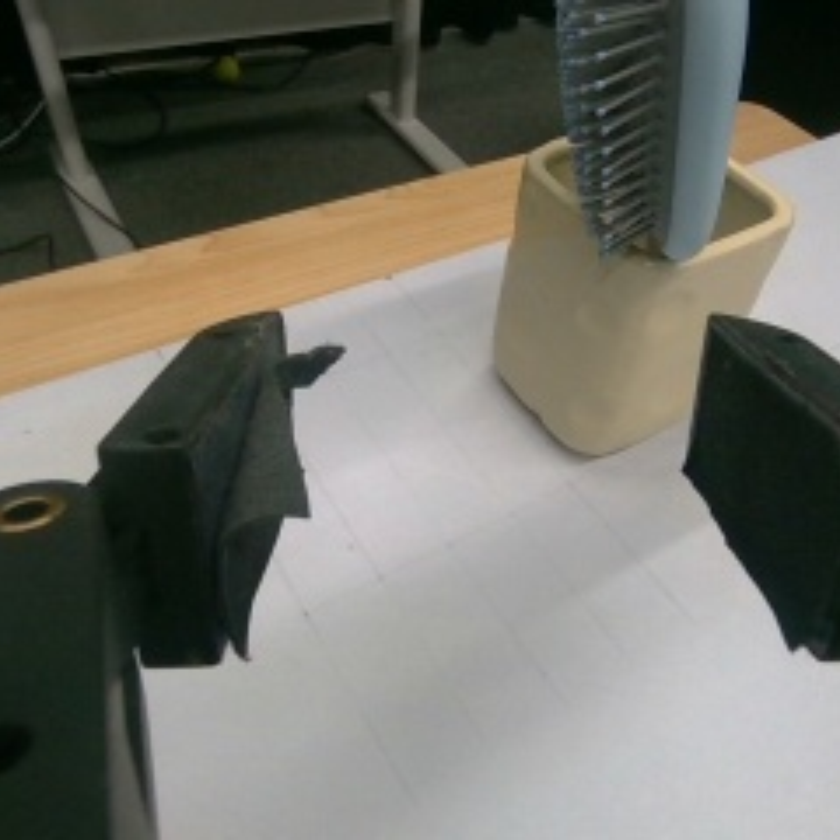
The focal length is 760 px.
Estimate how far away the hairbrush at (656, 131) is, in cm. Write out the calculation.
Physical size ≈ 4.2 cm
Edges: (568, 131), (729, 131)
Apparent size = 729 − 568 = 161 px
Depth = focal length × physical size ÷ apparent size = 760 × 4.2 ÷ 161 = 19.8 cm
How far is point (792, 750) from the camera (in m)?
0.256
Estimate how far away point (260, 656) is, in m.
0.257
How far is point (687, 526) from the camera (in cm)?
31.2
